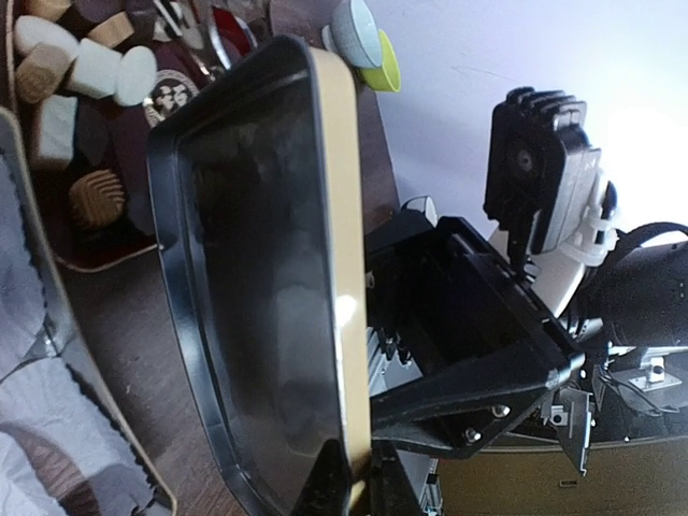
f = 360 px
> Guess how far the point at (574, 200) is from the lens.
~103 mm.
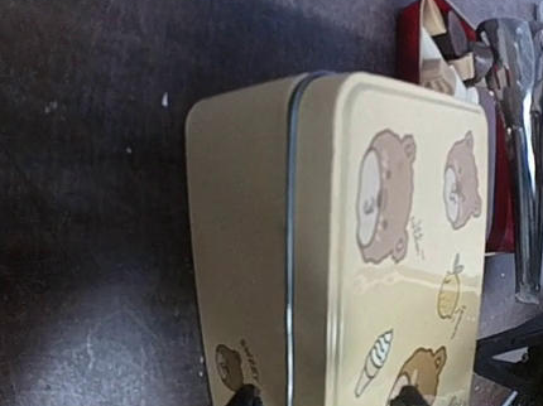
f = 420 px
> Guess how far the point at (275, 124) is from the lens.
~109 mm.
